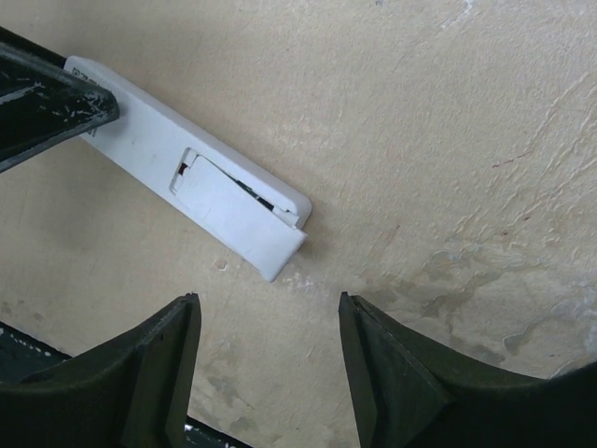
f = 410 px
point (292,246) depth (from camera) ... 17.0 cm
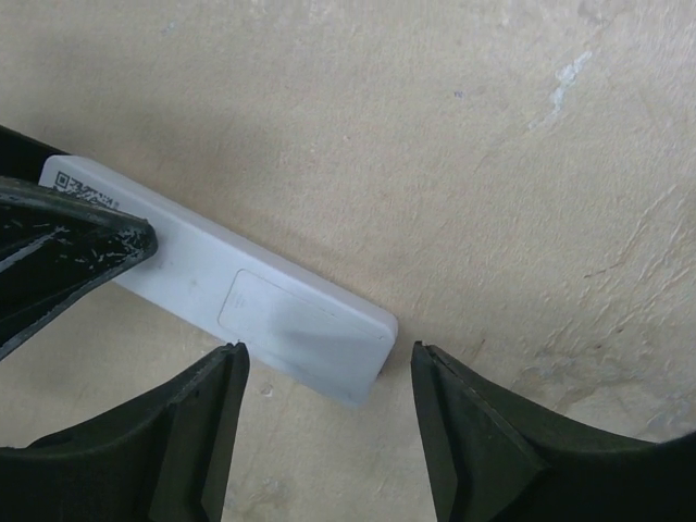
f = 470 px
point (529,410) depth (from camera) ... 8.9 cm
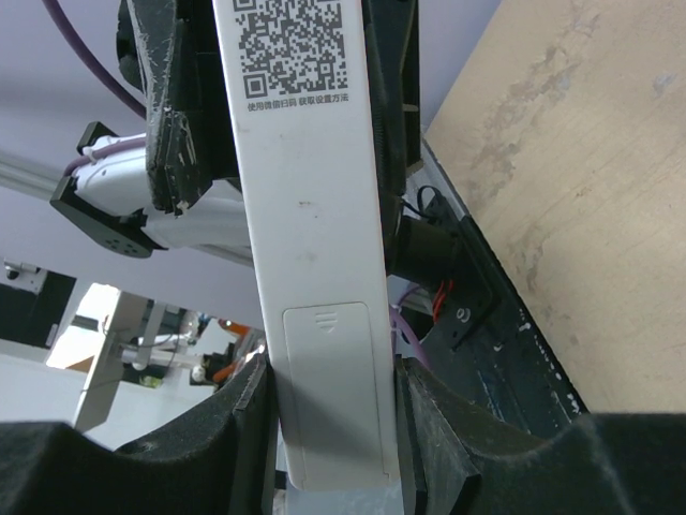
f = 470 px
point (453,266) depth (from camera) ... 46.8 cm
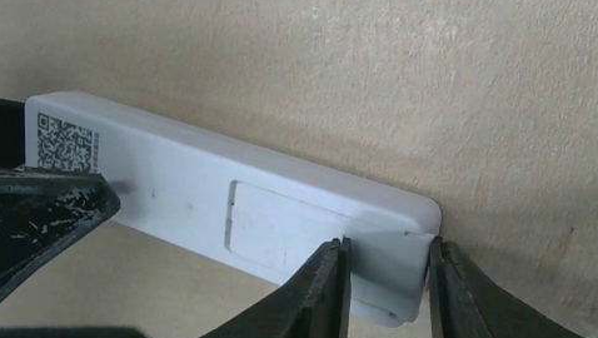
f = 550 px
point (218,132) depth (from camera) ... 19.4 cm
